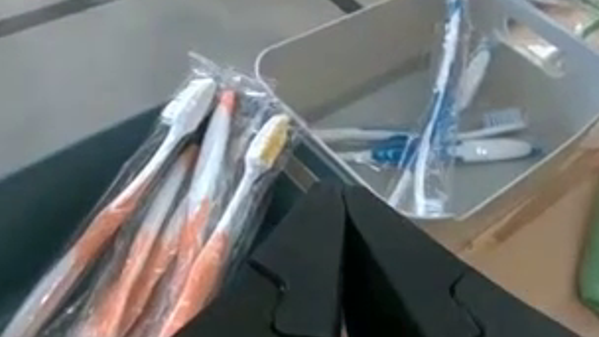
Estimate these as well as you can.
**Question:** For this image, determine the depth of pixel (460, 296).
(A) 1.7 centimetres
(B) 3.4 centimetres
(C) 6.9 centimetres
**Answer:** C

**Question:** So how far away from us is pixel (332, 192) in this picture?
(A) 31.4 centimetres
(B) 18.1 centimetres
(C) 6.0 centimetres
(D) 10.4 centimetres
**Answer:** D

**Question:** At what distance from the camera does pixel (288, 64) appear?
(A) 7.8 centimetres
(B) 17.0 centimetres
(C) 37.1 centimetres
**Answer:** C

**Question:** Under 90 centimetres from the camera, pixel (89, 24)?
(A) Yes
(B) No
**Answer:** B

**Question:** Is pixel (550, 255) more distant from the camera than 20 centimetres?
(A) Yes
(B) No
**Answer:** A

